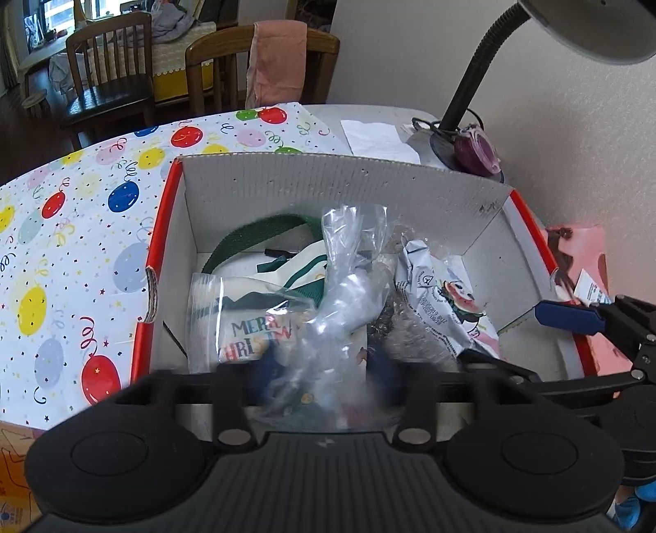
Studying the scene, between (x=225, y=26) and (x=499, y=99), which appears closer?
(x=499, y=99)

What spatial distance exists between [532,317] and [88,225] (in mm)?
431

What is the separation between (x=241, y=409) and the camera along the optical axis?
67 mm

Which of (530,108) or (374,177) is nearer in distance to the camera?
(374,177)

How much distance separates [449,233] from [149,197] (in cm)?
31.2

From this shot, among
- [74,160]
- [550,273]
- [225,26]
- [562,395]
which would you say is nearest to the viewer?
[562,395]

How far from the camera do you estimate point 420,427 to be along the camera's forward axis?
6.1 centimetres

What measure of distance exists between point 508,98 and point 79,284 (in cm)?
67.1

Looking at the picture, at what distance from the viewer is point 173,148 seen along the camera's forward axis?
330mm

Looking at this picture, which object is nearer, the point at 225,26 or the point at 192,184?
the point at 192,184

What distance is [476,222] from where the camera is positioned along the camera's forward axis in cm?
26.5

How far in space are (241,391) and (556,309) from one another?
201 mm

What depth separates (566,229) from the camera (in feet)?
1.079

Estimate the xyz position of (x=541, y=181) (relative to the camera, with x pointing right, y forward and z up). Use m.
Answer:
(0.380, 0.423, 0.160)

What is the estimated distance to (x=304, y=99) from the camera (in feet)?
2.941

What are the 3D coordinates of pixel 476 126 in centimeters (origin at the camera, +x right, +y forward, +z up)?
(20.2, 33.8, 19.5)

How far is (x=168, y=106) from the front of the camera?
1407 millimetres

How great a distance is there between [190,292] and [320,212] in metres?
0.116

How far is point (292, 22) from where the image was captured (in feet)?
2.073

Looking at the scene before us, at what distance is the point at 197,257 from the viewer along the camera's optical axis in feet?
0.816

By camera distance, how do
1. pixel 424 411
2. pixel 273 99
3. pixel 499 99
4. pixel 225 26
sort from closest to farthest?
pixel 424 411 → pixel 499 99 → pixel 273 99 → pixel 225 26

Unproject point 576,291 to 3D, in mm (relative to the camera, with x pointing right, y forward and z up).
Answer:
(352, 321, -26)

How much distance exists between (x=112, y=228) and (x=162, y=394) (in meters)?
0.266
